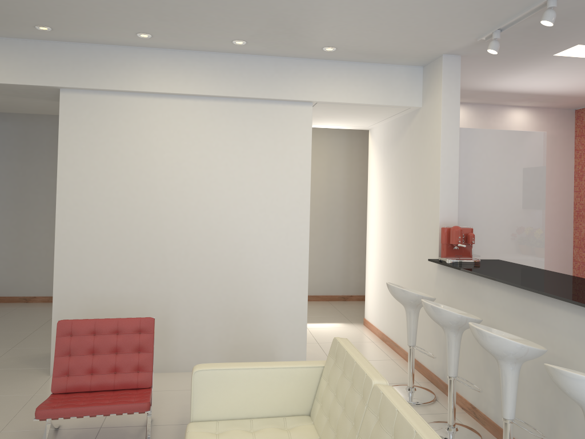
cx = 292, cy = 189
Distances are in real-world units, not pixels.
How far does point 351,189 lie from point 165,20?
5327mm

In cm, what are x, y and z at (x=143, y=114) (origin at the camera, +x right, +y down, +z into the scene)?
(-147, -75, 501)

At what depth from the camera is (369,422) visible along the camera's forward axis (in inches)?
87.5

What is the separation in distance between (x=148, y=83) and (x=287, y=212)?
1.89 metres

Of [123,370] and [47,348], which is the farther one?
[47,348]

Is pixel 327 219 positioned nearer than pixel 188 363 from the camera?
No

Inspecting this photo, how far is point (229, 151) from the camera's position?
16.9 ft

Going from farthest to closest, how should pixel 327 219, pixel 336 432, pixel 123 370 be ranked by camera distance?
pixel 327 219
pixel 123 370
pixel 336 432

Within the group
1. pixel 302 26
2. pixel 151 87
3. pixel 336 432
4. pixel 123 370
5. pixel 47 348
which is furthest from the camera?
pixel 47 348

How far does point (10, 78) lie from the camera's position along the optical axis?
187 inches

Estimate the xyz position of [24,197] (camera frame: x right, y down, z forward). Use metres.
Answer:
(-4.26, 0.13, 8.05)

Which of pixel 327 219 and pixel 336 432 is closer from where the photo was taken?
pixel 336 432

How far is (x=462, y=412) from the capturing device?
4239 mm

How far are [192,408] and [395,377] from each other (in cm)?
270

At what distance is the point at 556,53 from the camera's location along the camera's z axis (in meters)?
4.79

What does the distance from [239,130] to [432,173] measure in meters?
2.00

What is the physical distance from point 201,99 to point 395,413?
3805mm

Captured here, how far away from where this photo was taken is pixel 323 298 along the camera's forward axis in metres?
8.75

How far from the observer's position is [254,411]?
3.01 meters

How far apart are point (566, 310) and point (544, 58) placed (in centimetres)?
286

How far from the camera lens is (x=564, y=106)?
7.29 meters

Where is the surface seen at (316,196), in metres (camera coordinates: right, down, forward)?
(0.41, 0.12, 8.78)

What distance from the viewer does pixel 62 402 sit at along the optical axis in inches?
131
